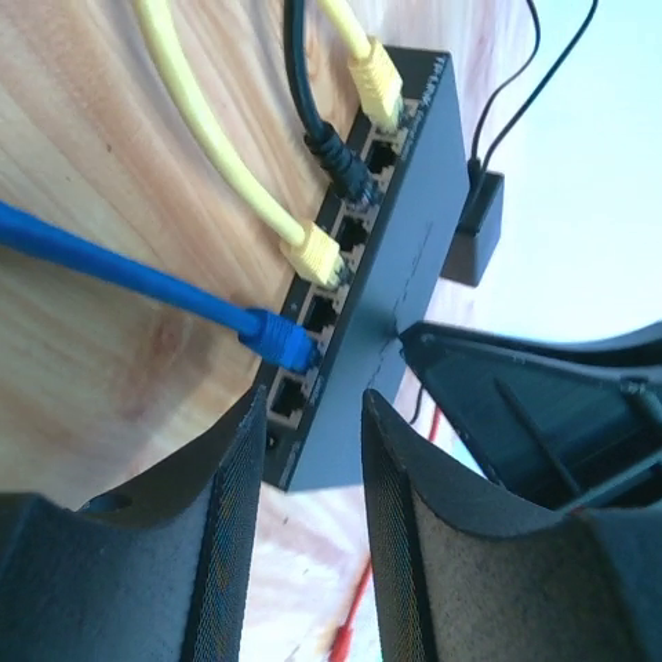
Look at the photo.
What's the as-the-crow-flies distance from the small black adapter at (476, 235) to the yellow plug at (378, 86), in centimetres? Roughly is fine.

~17 centimetres.

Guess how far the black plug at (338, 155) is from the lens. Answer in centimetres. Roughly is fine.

~16 centimetres.

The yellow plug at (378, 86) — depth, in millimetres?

~163 millimetres.

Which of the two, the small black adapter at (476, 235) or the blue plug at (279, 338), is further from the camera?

The small black adapter.

